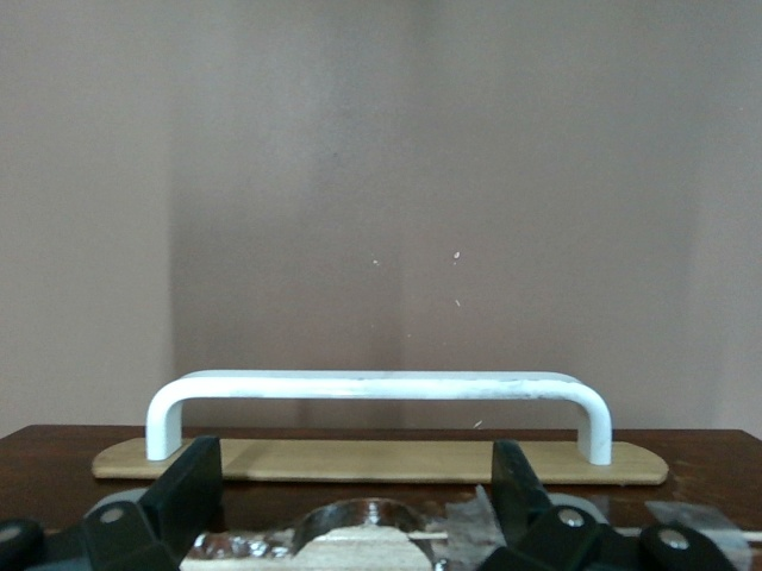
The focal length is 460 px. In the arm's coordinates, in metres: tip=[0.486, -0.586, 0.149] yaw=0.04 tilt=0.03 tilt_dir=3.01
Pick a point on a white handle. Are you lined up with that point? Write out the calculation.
White handle: at (379, 386)
Spot straight below the gripper: (377, 361)
Error right in the image ≈ 0.008 m
Error up in the image ≈ 0.020 m, ignoring height (the point only appears below the landing spot because of the viewpoint)
Image right, in the arm's axes = (cos(yaw), sin(yaw)) = (cos(0.04), sin(0.04)) = (0.999, 0.040)
Image up, in the arm's axes = (-sin(yaw), cos(yaw)) = (-0.040, 0.999)
Move = error right × image right + error up × image up = 0.008 × (0.999, 0.040) + 0.020 × (-0.040, 0.999) = (0.007, 0.020) m
New position = tip + move = (0.486, -0.586) + (0.007, 0.020) = (0.493, -0.566) m
Length of the move = √(0.007² + 0.020²) = 0.021 m
Lined up (within 0.02 m)? 0.021 ≥ 0.02, so no
